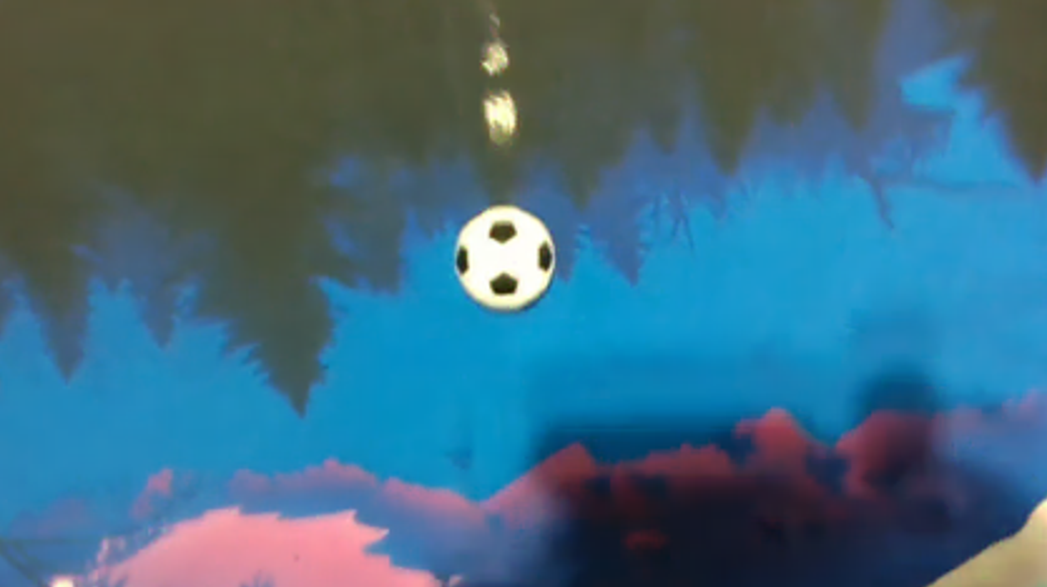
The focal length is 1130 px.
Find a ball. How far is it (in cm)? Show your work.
Location: (505, 239)
Edge pixels: (504, 206), (504, 309)
Apparent size = 309 − 206 = 103 px
Physical size ≈ 3.5 cm
Distance = focal length × physical size / apparent size = 1130 × 3.5 / 103 = 38.4 cm
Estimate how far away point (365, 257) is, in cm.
42.4
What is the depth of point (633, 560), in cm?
44.2
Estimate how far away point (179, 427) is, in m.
0.441
